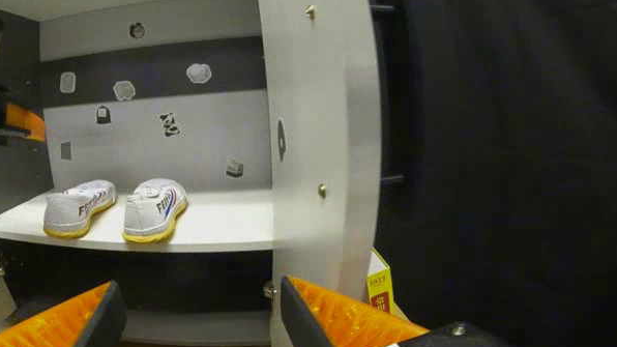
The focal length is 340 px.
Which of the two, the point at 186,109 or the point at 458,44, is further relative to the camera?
the point at 458,44

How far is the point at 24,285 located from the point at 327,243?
0.645 metres

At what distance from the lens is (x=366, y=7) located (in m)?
0.121

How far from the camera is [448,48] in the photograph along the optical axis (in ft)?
2.784

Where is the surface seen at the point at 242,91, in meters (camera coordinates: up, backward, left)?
(0.187, -0.632, 0.129)

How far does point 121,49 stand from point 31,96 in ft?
0.775

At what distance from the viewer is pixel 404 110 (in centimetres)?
91.0

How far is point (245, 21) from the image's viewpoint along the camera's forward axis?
59.7 centimetres

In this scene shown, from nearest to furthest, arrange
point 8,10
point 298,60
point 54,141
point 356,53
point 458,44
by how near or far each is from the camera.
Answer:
point 356,53
point 298,60
point 8,10
point 54,141
point 458,44

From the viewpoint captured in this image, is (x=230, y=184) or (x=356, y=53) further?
(x=230, y=184)

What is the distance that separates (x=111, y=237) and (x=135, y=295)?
0.697ft

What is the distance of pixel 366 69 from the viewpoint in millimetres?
128

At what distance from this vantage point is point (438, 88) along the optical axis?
868 millimetres

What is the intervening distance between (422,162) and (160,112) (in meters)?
0.713

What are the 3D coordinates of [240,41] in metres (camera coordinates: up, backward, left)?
(0.302, -0.605, 0.126)

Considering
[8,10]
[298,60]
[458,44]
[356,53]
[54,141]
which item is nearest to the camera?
[356,53]

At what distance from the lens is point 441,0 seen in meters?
0.818

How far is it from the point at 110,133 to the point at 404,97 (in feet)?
2.553

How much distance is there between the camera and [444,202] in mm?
950

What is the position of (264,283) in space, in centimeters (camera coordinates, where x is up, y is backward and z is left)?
(-24.1, -60.1, 7.0)

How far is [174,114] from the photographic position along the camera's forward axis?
61.1 cm

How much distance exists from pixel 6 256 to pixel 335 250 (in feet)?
1.957
